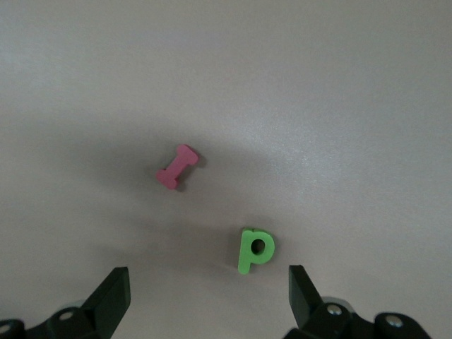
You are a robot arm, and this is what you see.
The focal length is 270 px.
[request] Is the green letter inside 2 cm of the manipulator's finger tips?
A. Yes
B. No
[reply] B.
